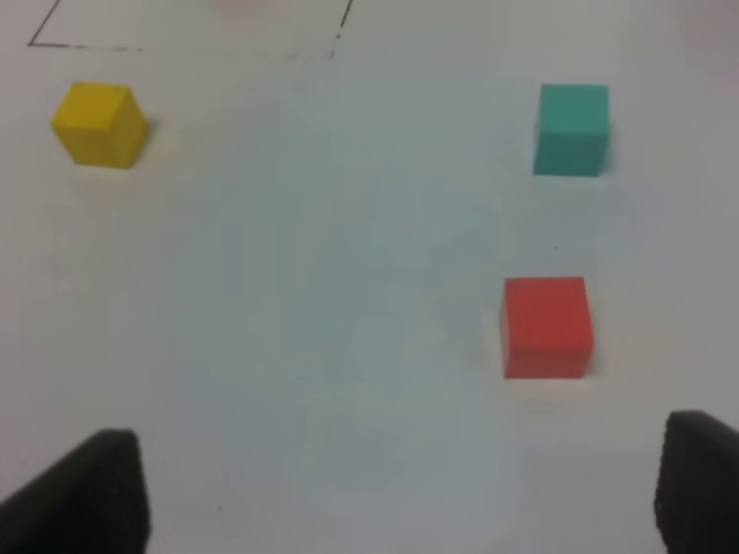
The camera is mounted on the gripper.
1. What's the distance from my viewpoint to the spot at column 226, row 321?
about 0.409 m
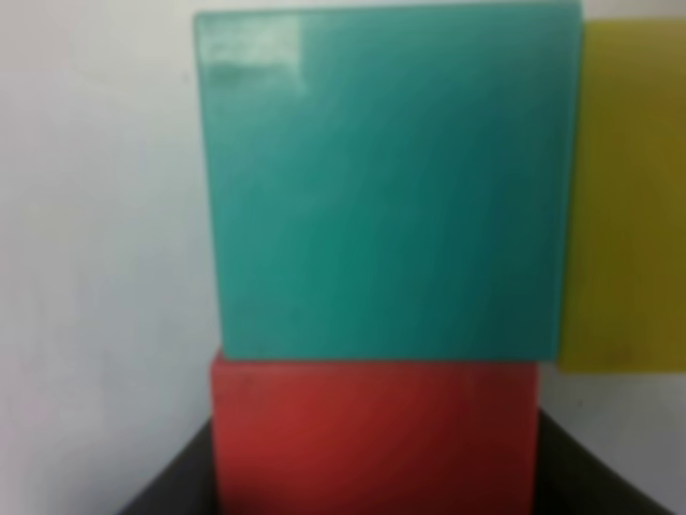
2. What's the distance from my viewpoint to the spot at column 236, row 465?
about 0.092 m
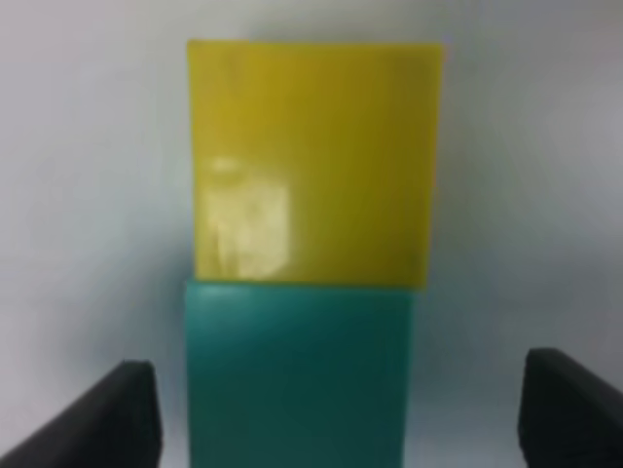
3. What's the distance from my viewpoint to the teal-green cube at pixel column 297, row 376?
about 0.108 m
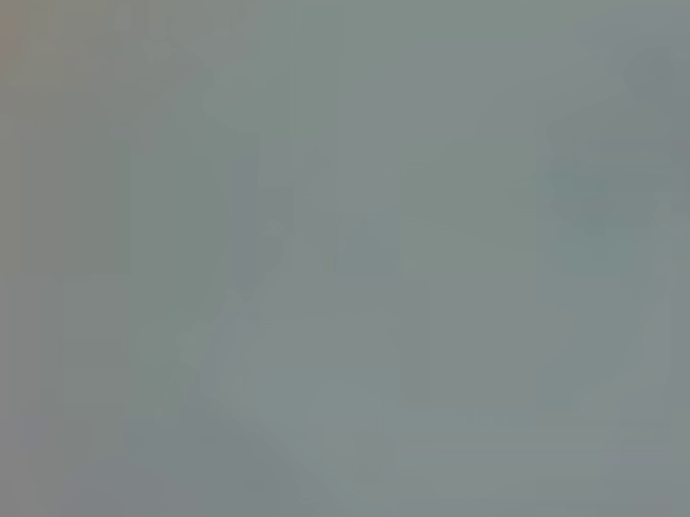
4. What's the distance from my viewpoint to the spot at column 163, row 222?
about 0.335 m
